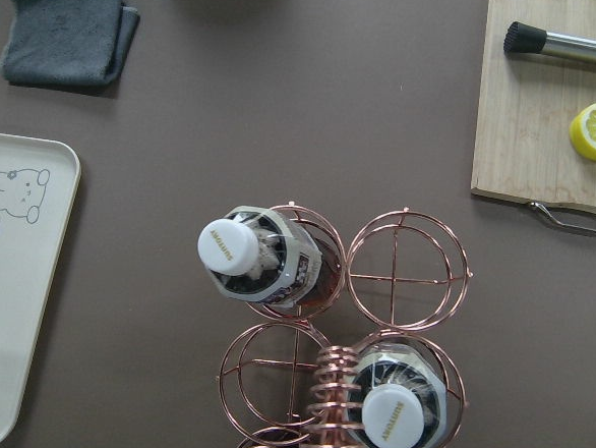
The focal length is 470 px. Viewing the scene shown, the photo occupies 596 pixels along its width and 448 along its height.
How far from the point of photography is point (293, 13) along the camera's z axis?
0.564 metres

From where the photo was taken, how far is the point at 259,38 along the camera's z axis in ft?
1.816

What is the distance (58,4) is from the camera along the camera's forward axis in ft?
1.785

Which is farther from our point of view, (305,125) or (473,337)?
(305,125)

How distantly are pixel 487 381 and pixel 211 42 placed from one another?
0.471 m

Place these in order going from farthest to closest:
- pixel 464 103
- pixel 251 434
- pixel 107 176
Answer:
pixel 464 103 → pixel 107 176 → pixel 251 434

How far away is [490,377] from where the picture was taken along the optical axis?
1.516 feet

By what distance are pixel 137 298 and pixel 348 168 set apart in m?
0.258

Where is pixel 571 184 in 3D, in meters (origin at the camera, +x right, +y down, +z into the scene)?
(0.289, -0.041, 0.503)

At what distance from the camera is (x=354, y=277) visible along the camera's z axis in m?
0.483

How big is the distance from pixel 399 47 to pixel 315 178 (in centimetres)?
19.1

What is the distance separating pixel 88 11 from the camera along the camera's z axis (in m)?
0.544

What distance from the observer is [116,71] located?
530 millimetres

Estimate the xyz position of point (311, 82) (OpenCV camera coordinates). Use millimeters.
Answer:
(16, -160, 540)

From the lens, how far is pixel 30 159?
1.650ft

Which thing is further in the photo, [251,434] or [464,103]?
[464,103]

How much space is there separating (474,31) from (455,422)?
0.436m

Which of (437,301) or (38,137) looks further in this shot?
(38,137)

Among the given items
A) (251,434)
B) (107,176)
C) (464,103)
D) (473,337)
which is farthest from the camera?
(464,103)

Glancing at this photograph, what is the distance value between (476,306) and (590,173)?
0.631 ft

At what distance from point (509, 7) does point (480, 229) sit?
0.899 feet

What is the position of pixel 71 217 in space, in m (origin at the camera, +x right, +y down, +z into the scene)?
(-0.236, -0.007, 0.490)

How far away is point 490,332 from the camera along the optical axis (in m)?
0.473
